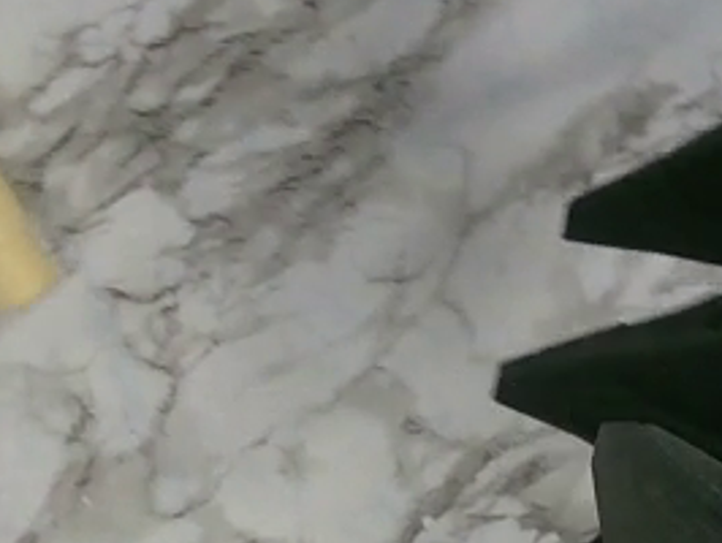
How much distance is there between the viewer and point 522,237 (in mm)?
480

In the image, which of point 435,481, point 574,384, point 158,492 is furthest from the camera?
point 435,481

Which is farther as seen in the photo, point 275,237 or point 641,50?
point 641,50

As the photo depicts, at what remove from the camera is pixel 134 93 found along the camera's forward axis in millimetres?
371

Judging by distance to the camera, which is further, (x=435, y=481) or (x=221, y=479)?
(x=435, y=481)

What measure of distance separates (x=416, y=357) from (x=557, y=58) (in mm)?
143

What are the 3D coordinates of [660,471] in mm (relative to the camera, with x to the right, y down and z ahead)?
(34, 23, 122)

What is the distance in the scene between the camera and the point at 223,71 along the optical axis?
387 millimetres

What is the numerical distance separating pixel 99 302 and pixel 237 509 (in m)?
0.109

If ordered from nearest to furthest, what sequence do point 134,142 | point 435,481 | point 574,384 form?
point 574,384 < point 134,142 < point 435,481

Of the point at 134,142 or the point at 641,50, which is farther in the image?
the point at 641,50

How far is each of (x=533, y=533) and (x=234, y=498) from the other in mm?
173

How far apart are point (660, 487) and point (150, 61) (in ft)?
0.951

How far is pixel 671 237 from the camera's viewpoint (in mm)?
379

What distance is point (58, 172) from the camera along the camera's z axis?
0.363 m

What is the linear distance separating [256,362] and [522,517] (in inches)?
7.05

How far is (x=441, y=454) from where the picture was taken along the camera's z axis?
484 mm

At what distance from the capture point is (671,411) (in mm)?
296

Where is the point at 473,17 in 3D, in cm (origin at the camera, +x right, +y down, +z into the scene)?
(4.6, -10.3, 43.9)

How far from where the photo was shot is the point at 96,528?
401mm

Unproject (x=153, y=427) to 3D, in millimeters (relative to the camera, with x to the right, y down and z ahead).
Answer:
(-79, 60, 404)

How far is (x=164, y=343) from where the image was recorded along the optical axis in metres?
0.399

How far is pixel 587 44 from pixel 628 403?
22.2 centimetres
